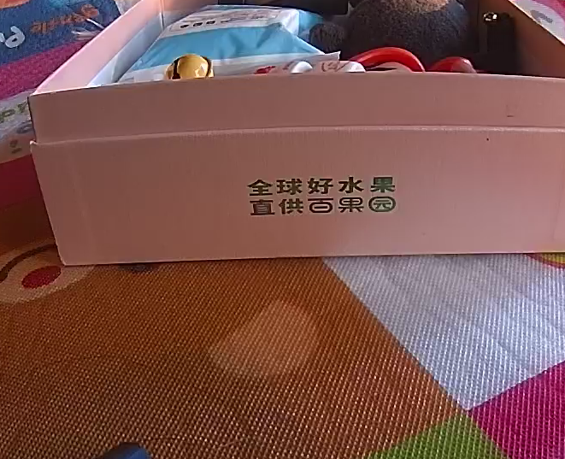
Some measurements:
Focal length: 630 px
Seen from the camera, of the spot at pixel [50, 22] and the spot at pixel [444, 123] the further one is the spot at pixel [50, 22].
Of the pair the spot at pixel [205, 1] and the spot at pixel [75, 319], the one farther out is the spot at pixel [205, 1].
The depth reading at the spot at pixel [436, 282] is 21 cm.
